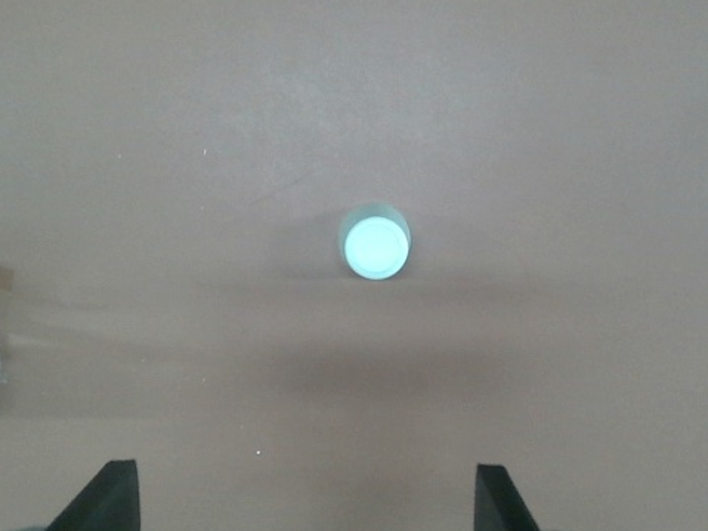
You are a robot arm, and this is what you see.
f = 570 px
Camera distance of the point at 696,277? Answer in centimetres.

Estimated at 59.1 cm.

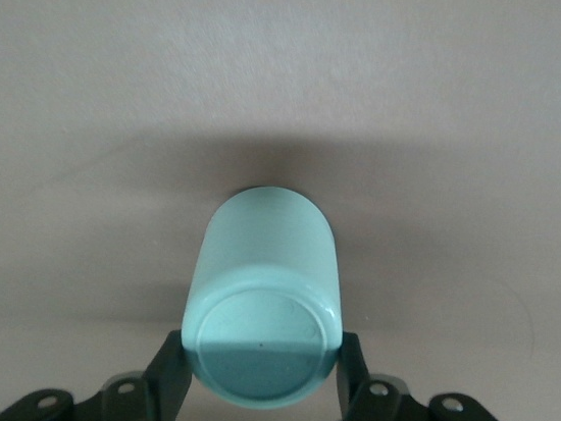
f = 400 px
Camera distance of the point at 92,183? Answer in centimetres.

Estimated at 20.3 cm.

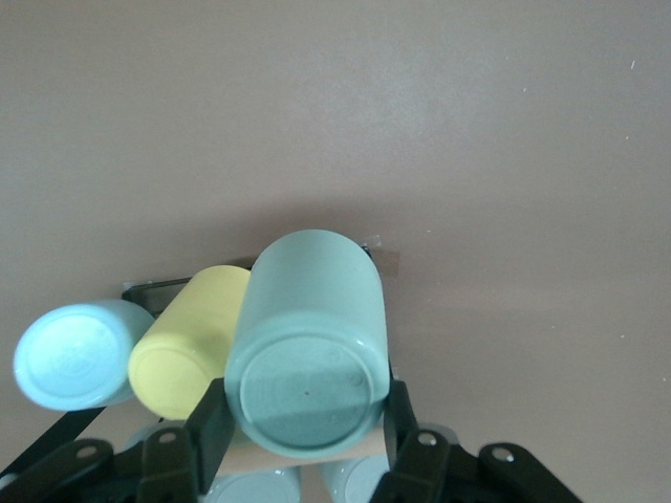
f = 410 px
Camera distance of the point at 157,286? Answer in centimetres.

Estimated at 36.6 cm.

